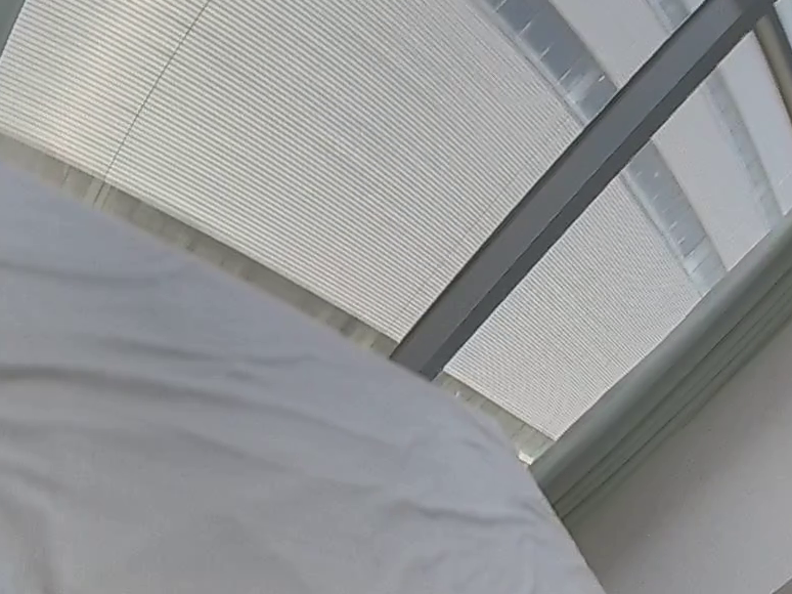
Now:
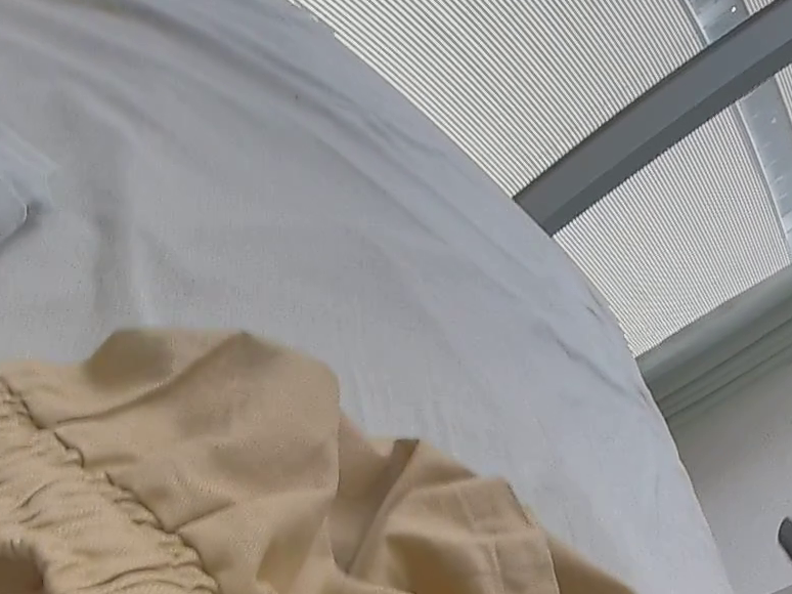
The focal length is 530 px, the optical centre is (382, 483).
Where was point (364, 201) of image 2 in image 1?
[224, 471]
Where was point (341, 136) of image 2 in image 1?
[205, 408]
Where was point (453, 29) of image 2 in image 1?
[310, 225]
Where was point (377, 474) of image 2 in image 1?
out of view
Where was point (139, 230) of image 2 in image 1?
[68, 588]
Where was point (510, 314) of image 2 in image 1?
[362, 511]
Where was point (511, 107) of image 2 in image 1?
[374, 277]
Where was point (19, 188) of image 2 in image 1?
out of view
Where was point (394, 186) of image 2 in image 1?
[252, 436]
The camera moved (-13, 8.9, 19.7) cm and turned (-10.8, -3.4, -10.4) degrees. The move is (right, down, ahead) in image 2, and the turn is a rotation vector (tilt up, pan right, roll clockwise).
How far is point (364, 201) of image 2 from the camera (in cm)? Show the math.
Same point in image 1: (224, 471)
Lens distortion: too large to triangulate
Estimated depth: about 45.6 cm
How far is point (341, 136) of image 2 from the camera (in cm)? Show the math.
Same point in image 1: (205, 408)
Lens distortion: too large to triangulate
Estimated depth: about 50.3 cm
